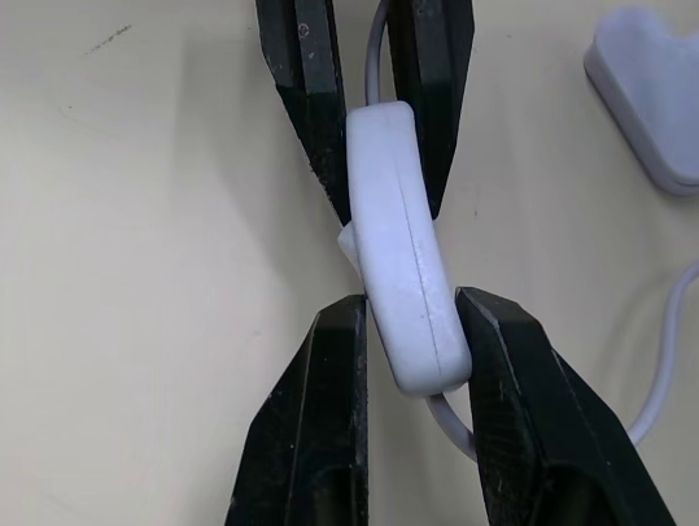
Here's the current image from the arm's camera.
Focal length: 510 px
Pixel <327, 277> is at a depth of 16 cm.
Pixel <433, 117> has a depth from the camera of 10 cm.
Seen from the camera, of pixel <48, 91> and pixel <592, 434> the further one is pixel <48, 91>.
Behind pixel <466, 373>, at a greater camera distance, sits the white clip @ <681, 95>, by 9 cm.
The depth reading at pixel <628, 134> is 19 cm.
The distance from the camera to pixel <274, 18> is 10 cm.
